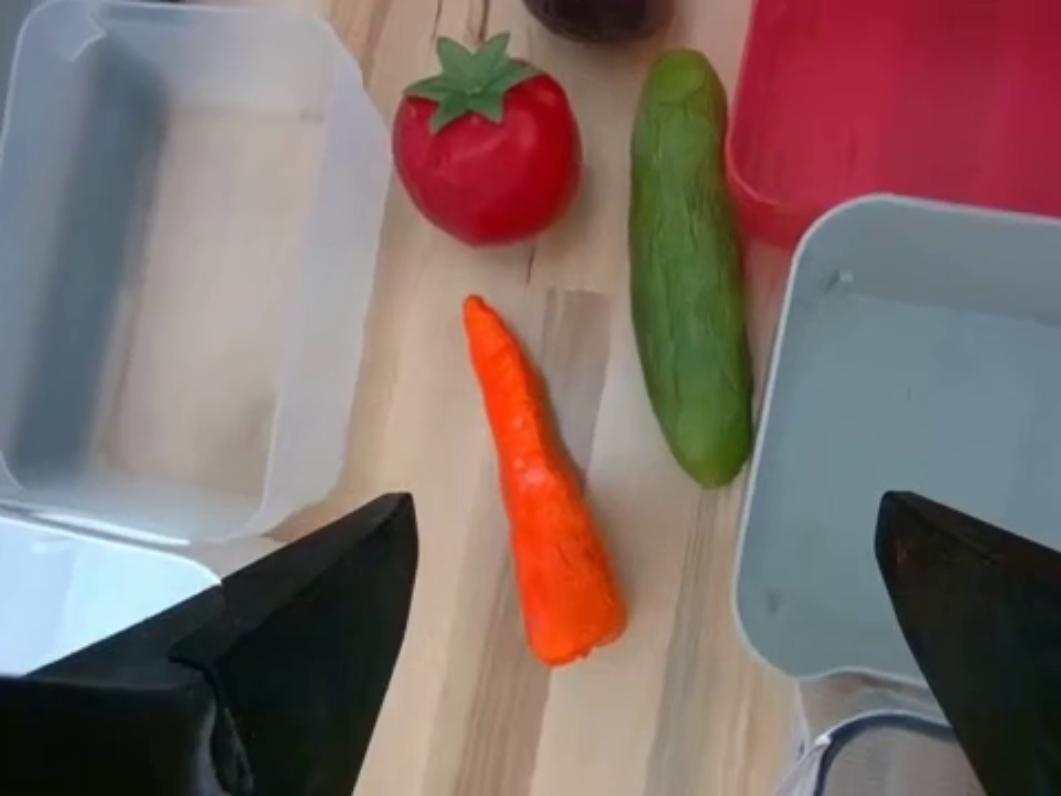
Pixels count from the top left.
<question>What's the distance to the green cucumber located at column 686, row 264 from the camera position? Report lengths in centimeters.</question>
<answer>Approximately 24.7 centimeters.</answer>
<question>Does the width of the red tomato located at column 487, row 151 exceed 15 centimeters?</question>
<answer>No</answer>
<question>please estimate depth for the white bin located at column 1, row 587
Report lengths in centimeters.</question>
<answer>26.6 centimeters from the camera.</answer>
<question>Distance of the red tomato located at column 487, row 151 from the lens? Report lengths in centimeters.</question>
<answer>Close to 23.9 centimeters.</answer>
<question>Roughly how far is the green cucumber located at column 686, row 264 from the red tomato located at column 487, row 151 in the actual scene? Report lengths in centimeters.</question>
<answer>Straight line: 7.7 centimeters.</answer>
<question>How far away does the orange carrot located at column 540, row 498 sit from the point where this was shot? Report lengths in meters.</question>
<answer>Looks like 0.261 meters.</answer>
